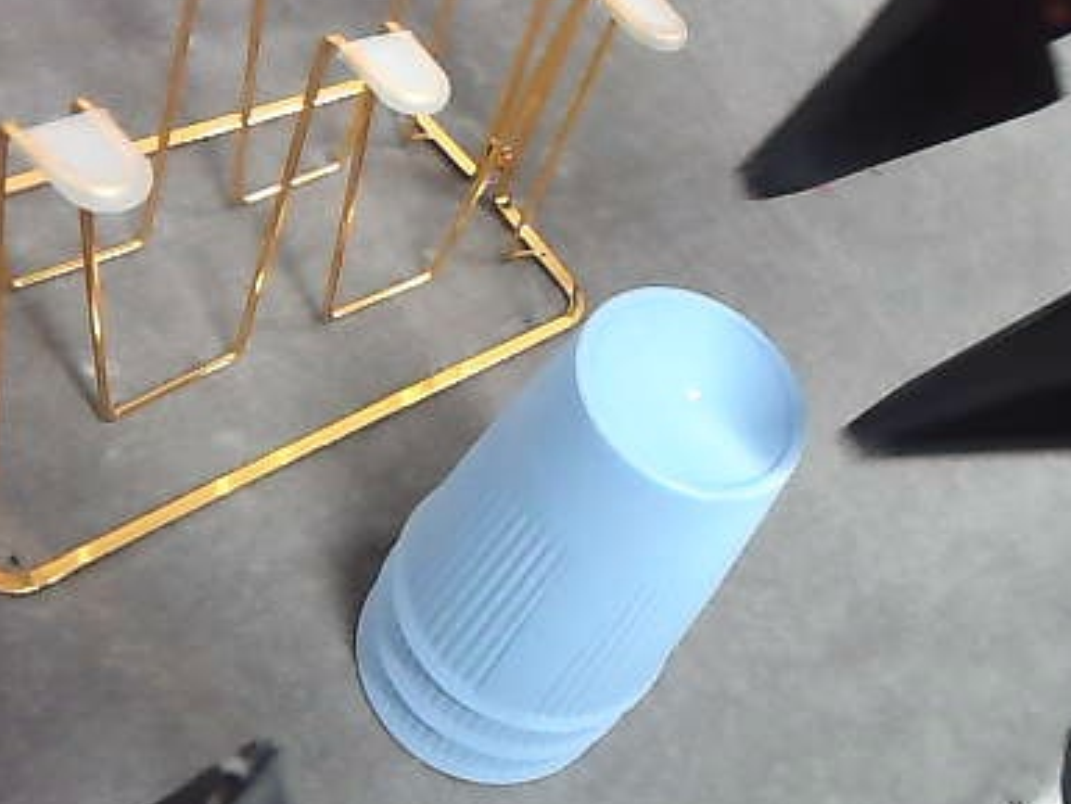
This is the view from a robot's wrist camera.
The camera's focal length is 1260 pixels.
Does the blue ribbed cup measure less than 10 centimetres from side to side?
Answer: yes
